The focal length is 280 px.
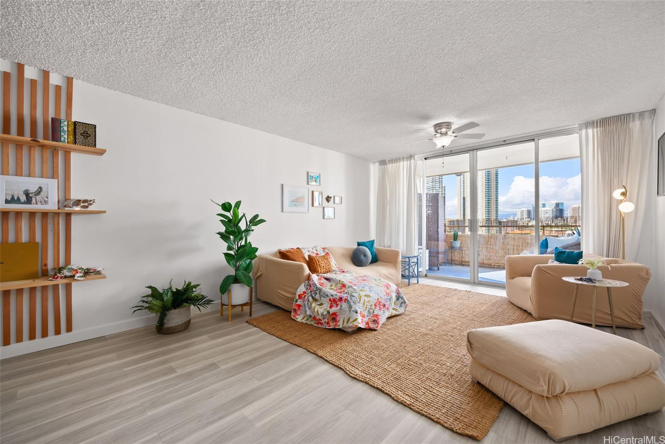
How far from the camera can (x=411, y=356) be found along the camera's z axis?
2342 mm

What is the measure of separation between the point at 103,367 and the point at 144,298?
943 mm

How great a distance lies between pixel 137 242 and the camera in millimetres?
3047

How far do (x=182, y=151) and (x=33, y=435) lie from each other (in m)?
2.80

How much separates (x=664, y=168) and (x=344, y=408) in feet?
13.5

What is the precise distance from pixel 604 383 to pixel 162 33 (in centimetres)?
357

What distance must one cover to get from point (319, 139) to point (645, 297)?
16.1 feet

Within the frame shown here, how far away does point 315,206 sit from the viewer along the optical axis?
502 centimetres

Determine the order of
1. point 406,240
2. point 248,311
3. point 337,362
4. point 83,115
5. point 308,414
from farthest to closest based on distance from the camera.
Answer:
point 406,240
point 248,311
point 83,115
point 337,362
point 308,414

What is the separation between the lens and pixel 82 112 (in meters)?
2.75

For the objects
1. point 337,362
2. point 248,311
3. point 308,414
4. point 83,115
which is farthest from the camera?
point 248,311

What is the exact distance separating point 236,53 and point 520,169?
468 centimetres

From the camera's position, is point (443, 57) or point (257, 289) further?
point (257, 289)

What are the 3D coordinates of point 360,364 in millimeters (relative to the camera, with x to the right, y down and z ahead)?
(227, 1153, 2230)

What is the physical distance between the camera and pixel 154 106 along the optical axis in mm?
3203

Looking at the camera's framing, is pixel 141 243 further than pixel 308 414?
Yes

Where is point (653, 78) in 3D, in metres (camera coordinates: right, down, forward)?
(3.10, -1.39, 2.66)

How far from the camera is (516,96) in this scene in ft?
10.0

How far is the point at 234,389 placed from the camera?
1920 mm

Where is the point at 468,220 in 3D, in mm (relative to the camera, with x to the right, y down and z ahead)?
(2568, -28, 5211)

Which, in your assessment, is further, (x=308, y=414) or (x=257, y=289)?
(x=257, y=289)

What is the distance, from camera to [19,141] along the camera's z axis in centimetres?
238

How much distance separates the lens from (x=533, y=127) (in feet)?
13.3
